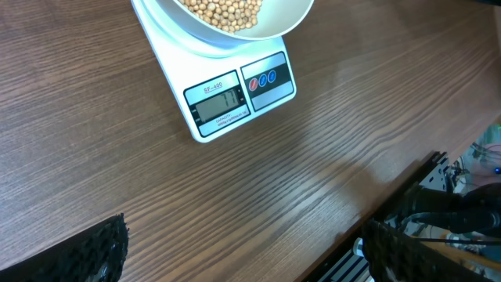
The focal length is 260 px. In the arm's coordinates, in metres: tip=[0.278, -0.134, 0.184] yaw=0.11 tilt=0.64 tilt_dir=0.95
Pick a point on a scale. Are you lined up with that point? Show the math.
Scale: at (232, 82)
Where the gripper would land, going straight down: (167, 173)
Error right in the picture ≈ 0.065 m
Error up in the picture ≈ 0.100 m
Picture right, in the arm's axes = (cos(yaw), sin(yaw)) = (cos(0.11), sin(0.11)) = (0.994, 0.110)
Picture up, in the arm's axes = (-sin(yaw), cos(yaw)) = (-0.110, 0.994)
Move = error right * picture right + error up * picture up = 0.065 * (0.994, 0.110) + 0.100 * (-0.110, 0.994) = (0.054, 0.107) m
Goal = tip + move = (0.278, -0.134) + (0.054, 0.107) = (0.332, -0.027) m
Length of the move = sqrt(0.054^2 + 0.107^2) = 0.120 m
Lined up (within 0.02 m)? 0.120 >= 0.02, so no
